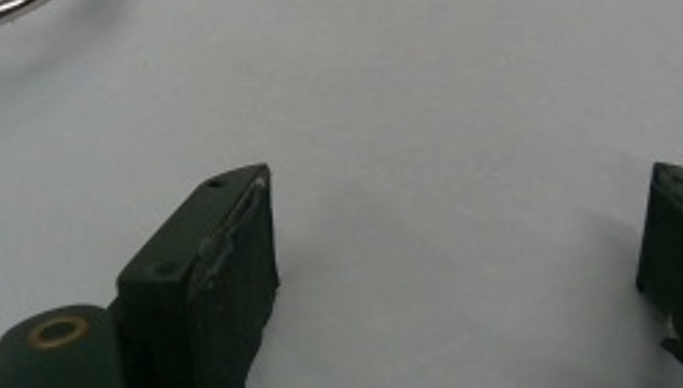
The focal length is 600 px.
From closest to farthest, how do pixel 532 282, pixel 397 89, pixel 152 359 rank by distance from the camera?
pixel 152 359 < pixel 532 282 < pixel 397 89

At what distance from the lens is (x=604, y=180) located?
110 millimetres

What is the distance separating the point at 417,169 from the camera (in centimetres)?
11.6

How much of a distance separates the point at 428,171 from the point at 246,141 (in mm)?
37

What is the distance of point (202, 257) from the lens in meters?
0.071

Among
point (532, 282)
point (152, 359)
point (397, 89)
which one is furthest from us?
point (397, 89)

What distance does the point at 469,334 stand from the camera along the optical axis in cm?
10.1

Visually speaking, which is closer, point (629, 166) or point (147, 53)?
point (629, 166)

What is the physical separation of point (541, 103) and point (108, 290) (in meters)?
0.090

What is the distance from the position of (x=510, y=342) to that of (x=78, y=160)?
0.090 m

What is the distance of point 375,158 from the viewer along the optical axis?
118 mm

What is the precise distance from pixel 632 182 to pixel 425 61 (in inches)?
1.92

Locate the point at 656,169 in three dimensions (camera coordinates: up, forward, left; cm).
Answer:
(0.4, 8.6, -4.8)

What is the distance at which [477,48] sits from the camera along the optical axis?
12.6 cm

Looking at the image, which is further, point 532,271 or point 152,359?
point 532,271

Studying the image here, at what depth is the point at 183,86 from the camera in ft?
0.426

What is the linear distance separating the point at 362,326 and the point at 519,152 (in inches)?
1.78

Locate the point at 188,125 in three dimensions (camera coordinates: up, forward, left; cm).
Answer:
(1.4, 12.5, 3.1)

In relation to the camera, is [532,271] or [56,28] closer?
[532,271]

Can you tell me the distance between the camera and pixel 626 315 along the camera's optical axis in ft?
0.326

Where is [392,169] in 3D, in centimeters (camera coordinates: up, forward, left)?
(0.5, 11.6, -1.0)

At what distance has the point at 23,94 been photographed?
0.133 metres
